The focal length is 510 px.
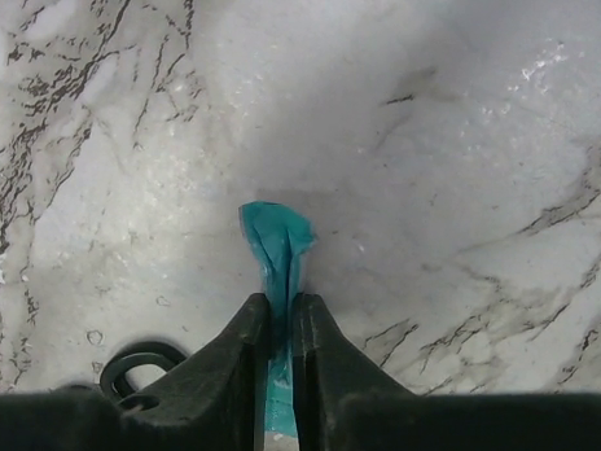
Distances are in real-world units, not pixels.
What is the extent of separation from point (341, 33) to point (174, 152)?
5.4cm

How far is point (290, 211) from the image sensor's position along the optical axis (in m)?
0.141

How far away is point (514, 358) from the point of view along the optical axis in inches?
5.88

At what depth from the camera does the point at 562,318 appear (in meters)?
0.143

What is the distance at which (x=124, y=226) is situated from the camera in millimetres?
149

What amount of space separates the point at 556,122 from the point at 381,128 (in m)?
0.043

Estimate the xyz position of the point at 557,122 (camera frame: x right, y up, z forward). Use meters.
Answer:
(0.064, 0.025, 0.125)

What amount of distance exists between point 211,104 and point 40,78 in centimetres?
4.7

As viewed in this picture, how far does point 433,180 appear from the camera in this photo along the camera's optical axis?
13.4 centimetres

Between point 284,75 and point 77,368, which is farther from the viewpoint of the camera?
point 77,368

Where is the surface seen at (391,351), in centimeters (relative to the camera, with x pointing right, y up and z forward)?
(2.8, -3.8, 15.3)

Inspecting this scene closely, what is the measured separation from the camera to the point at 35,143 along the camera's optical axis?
0.143 m

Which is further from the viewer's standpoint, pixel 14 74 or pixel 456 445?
pixel 14 74

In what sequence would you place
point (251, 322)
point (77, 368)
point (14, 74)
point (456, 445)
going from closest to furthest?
point (456, 445) → point (251, 322) → point (14, 74) → point (77, 368)

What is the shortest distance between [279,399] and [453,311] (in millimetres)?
58

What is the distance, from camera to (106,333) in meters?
0.163

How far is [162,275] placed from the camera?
6.03 inches

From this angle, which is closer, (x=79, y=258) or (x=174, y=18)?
(x=174, y=18)

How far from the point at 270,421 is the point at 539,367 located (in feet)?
0.275

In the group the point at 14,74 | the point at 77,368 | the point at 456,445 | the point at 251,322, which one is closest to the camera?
the point at 456,445

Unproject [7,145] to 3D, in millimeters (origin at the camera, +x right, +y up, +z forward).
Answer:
(-83, 22, 144)

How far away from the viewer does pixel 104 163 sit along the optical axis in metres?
0.143

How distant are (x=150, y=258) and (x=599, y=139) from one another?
12.5cm
